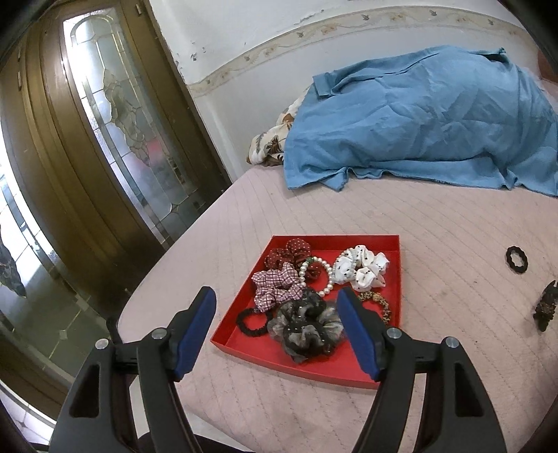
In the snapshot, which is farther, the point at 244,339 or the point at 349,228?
the point at 349,228

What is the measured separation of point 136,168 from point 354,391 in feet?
3.594

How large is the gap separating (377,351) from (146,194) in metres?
1.073

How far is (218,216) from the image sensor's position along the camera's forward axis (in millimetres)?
691

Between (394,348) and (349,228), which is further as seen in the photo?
(349,228)

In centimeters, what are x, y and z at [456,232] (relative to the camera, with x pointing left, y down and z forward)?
(-34.1, -0.2, 30.3)

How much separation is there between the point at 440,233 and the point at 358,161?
13.45 inches

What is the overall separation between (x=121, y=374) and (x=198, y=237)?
1.972 ft

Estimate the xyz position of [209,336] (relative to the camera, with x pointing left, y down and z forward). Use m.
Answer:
(0.112, 0.172, 0.315)

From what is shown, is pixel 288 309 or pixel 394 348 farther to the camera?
pixel 288 309

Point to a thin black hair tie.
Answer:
(249, 319)

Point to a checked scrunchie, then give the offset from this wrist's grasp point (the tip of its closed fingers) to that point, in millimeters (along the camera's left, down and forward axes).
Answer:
(277,286), offset (-1, 46, 192)

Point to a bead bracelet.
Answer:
[323, 275]

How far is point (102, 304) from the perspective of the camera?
68.4 cm

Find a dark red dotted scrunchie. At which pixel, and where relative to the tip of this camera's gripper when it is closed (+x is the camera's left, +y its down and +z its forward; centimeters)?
[289,254], offset (-2.3, 0.3, 24.4)

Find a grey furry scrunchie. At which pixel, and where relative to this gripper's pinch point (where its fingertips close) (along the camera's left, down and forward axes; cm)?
(307, 328), offset (-3.6, 7.7, 10.4)

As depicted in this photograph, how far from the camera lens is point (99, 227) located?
2.232 ft

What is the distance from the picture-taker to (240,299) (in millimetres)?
328

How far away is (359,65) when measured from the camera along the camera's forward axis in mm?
612

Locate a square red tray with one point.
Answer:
(396, 272)

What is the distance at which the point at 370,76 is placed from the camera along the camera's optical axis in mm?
582

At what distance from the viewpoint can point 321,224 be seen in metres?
0.469

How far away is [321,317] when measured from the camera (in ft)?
0.820
